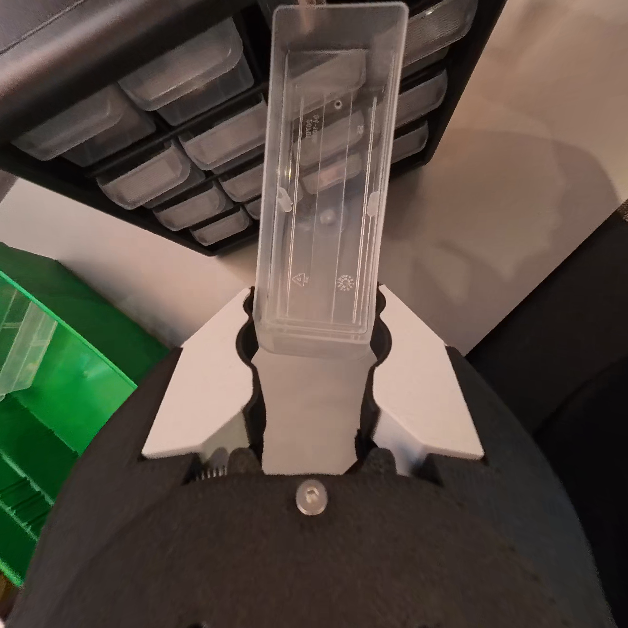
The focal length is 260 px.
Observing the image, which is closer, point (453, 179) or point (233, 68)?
point (233, 68)

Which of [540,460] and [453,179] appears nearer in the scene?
[540,460]

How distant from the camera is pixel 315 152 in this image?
5.18 inches

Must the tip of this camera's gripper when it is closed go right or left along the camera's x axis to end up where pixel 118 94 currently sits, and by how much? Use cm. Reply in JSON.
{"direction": "left", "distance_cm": 8.7}

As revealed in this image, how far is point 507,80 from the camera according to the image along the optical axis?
0.889 ft

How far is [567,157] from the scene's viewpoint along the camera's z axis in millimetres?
261

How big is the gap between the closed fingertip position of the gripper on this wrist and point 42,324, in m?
0.378

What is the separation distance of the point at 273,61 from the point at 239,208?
13.9 cm

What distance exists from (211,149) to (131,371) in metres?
0.192

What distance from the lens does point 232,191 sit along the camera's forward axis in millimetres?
205

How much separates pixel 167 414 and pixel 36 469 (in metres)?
0.392

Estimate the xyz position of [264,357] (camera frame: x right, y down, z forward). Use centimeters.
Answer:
(-5.7, 5.1, 30.5)

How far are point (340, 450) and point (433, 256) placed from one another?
0.233 metres

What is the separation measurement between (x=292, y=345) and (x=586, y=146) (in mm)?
358

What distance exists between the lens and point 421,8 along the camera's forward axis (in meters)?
0.134

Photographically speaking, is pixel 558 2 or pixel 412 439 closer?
pixel 412 439

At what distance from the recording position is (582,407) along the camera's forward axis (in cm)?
24.7

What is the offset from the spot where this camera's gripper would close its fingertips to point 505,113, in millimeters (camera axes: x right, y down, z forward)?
(197, -191, 119)

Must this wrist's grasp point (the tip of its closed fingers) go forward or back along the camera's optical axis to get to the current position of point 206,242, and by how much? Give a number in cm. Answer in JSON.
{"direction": "forward", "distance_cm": 11.0}

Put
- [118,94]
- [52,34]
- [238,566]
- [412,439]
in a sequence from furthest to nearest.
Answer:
[118,94]
[52,34]
[412,439]
[238,566]

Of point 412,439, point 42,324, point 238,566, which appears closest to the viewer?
point 238,566

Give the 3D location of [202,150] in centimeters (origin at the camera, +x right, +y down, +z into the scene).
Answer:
(-6.7, -9.7, 15.7)

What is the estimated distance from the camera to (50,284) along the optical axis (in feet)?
0.909

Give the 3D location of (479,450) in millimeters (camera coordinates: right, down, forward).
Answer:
(38, 31, 60)

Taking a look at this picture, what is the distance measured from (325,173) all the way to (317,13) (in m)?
0.060

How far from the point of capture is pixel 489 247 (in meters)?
0.271

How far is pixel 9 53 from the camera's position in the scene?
3.83 inches
